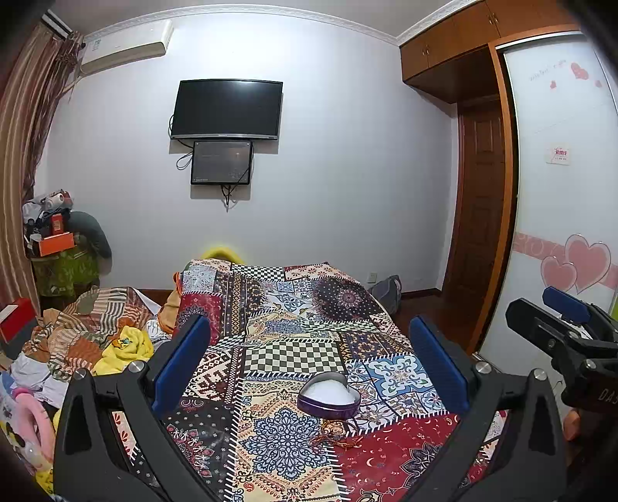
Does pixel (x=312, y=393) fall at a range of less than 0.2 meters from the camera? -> No.
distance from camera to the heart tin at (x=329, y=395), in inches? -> 13 inches.
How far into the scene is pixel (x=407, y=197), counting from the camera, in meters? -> 1.89 meters.
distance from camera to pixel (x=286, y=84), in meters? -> 1.40 meters.
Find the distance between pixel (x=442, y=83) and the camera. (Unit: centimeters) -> 144 centimeters.
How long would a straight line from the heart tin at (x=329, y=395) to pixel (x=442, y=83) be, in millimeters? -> 2286 millimeters.
